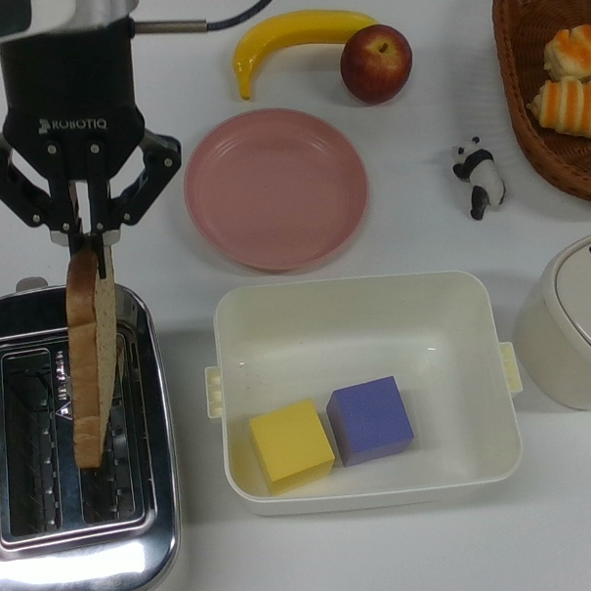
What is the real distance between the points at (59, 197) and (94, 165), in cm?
3.3
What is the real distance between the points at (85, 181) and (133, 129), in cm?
4.8
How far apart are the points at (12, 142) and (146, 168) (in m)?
0.082
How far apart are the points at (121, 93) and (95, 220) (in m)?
0.093
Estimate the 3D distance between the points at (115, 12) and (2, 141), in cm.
11.8
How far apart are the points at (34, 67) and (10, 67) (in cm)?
2.0
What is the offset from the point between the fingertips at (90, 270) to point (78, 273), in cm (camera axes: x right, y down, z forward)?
-0.5, 0.2, -1.3
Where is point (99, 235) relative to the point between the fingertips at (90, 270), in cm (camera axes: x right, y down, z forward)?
1.1, -2.2, -2.8
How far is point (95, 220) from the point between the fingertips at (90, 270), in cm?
4.9
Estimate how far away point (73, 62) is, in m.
0.472
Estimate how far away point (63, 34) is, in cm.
48.7
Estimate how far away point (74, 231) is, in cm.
56.7
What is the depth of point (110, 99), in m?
0.496
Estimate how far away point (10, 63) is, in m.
0.482
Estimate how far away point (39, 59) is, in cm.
47.0
